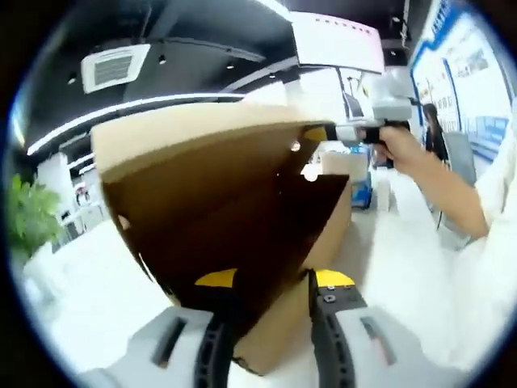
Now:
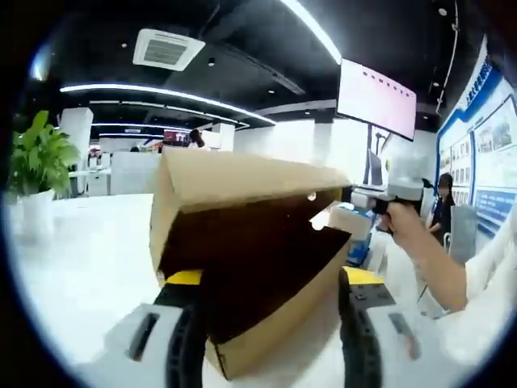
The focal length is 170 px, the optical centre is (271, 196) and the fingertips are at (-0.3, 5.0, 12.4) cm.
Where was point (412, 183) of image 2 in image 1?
[398, 101]
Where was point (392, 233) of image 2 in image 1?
[392, 162]
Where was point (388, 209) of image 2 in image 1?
[380, 136]
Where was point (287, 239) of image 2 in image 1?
[284, 200]
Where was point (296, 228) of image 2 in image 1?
[291, 186]
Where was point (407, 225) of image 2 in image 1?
[406, 149]
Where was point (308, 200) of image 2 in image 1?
[292, 151]
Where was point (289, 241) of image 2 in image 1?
[287, 201]
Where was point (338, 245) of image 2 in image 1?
[337, 191]
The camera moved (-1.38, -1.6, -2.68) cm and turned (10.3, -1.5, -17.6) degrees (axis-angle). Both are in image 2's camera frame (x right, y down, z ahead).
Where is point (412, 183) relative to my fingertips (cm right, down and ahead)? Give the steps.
Match in image 1: (398, 101)
Lens distortion: too large to triangulate
Depth by eye ≈ 18.4 cm
Right of the camera ≈ 20.6 cm
Down from the camera ≈ -1.9 cm
Offset = (right, down, depth) - fingertips = (20.6, -1.9, 18.4) - (-0.3, 5.0, 12.4) = (20.9, -6.9, 6.0) cm
Is that point where the fingertips would close? no
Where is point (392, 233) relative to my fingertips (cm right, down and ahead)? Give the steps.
Match in image 1: (392, 162)
Lens distortion: too large to triangulate
Depth by eye ≈ 24.4 cm
Right of the camera ≈ 21.7 cm
Down from the camera ≈ 6.7 cm
Offset = (right, down, depth) - fingertips = (21.7, 6.7, 24.4) - (-0.3, 5.0, 12.4) = (22.0, 1.7, 12.0) cm
Is that point where the fingertips would close? no
